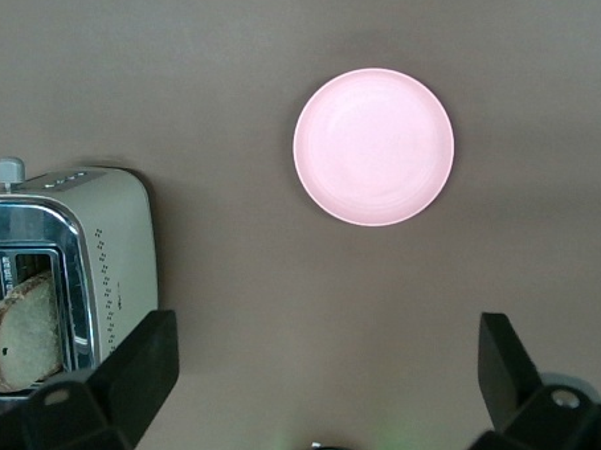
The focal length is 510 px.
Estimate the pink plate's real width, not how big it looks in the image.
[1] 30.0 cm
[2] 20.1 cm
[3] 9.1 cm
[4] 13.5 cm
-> 2
